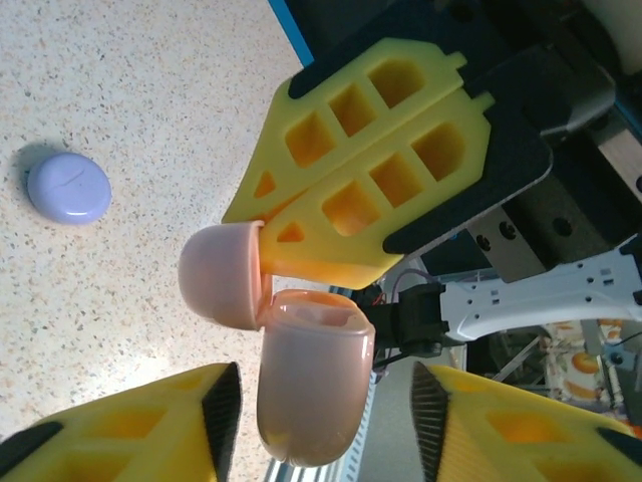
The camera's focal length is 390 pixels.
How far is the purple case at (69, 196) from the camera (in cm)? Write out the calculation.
Physical size ~ 4.7 cm
Edges: (69, 153), (69, 224)
Apparent size = 224 - 153 = 71 px
Distance from the camera = focal length * physical size / apparent size = 390 * 4.7 / 71 = 25.8 cm
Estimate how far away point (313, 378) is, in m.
0.066
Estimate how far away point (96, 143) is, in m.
0.292
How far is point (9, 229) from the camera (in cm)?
23.6
